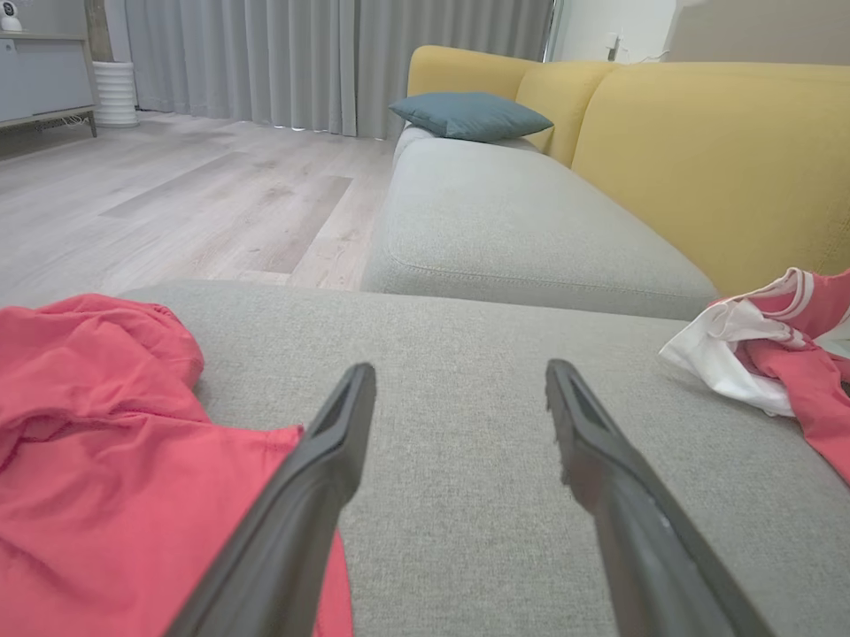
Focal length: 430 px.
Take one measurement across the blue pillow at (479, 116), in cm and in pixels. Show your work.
Actual span ≈ 64.6 cm
Opposite edges: (390, 108), (552, 124)
Apparent span = √((552 - 390)² + (124 - 108)²) = 163 px
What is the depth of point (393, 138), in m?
3.421
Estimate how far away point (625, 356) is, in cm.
36.3
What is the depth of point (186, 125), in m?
2.898
